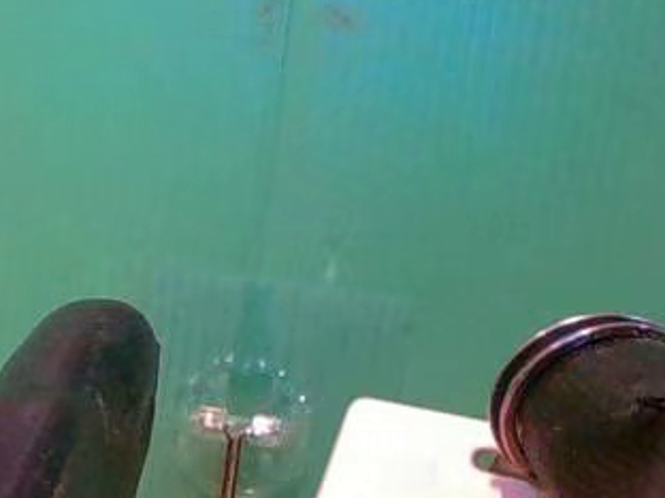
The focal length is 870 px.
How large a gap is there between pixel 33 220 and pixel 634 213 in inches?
4.78

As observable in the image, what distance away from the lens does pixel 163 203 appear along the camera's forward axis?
0.582 feet

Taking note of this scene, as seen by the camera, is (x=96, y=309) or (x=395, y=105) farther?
(x=395, y=105)

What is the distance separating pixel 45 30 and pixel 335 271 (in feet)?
0.26

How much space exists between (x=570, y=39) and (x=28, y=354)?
5.07 inches

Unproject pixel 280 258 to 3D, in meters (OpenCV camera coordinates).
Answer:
(-0.011, 0.002, 0.175)

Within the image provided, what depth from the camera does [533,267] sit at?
0.564 ft

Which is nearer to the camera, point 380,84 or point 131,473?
point 131,473

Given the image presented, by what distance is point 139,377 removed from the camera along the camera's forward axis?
90 millimetres

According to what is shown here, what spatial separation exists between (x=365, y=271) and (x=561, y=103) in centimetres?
5.0

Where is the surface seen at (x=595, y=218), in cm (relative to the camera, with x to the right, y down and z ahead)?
(5.1, -0.6, 17.1)

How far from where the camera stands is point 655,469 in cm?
7.5

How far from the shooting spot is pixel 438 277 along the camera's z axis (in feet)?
0.57

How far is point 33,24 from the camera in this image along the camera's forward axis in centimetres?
18.1

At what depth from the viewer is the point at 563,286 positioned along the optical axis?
6.74 inches

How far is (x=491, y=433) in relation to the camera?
112mm

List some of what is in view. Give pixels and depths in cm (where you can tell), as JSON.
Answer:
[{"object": "bare hook", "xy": [229, 450], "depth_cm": 17.4}, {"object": "key ring", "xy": [576, 343]}]
